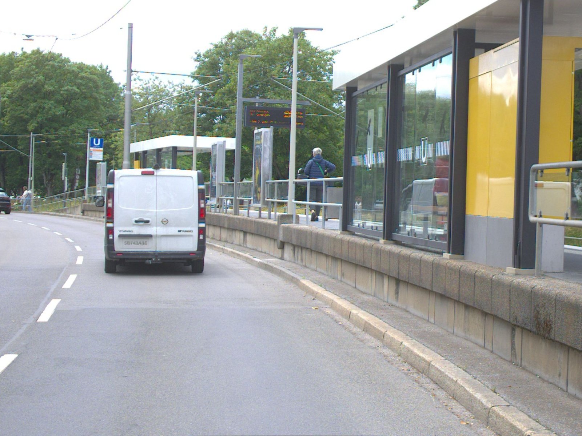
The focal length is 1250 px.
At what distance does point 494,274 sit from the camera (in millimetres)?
11024

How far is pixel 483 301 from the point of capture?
10.9 meters

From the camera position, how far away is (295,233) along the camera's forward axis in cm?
2492

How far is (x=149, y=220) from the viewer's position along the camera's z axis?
72.1 feet

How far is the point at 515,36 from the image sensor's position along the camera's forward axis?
12607mm

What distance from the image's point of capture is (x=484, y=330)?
11369 mm

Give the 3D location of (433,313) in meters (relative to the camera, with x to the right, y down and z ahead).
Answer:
(1.56, 1.04, 13.67)

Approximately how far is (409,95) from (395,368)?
5.85m

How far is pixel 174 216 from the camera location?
22022mm

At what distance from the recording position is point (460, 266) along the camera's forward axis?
479 inches

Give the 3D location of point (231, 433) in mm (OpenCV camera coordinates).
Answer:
(-392, 1408, 8194)

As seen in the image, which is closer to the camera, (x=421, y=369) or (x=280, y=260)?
(x=421, y=369)

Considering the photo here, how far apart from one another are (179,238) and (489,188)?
10686 millimetres

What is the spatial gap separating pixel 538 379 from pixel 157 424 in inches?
116

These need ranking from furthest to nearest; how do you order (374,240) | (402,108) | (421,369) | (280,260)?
(280,260) → (374,240) → (402,108) → (421,369)

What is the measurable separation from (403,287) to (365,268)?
2791mm

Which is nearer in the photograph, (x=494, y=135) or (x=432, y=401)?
(x=432, y=401)

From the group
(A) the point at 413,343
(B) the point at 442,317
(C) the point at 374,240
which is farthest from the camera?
(C) the point at 374,240

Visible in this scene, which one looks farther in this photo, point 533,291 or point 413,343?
point 413,343

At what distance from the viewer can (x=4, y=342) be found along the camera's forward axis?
12.7m

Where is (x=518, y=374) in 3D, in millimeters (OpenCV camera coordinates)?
(1770, 1212, 9712)

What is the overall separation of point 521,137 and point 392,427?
352 cm

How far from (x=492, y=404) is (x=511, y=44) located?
5.77 m
